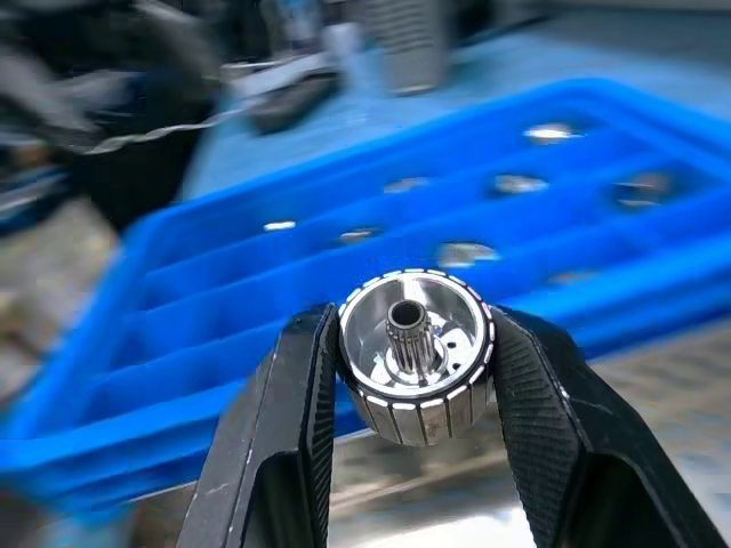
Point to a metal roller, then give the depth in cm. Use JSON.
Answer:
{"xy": [417, 368], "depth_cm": 9.0}

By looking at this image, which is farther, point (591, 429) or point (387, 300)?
point (387, 300)

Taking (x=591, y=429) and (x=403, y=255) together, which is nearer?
(x=591, y=429)

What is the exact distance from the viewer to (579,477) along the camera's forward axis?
61 millimetres

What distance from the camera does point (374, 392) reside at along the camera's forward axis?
0.089m

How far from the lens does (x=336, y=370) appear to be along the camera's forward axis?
90mm

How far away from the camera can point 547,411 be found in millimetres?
68

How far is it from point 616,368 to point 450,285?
0.322ft

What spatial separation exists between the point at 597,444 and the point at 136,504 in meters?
0.180

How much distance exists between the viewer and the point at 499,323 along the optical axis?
9.1 centimetres

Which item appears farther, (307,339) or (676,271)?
(676,271)

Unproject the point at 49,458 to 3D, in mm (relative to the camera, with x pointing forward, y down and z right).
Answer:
(162, 64, -114)

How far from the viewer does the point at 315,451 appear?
0.213 feet

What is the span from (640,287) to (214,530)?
14.5cm

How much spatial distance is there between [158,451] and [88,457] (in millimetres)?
27

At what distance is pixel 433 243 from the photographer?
0.244 meters

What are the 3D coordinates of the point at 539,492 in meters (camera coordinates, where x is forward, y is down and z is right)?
(0.071, 0.033, 0.027)

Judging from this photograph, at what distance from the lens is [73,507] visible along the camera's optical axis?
17.6 centimetres
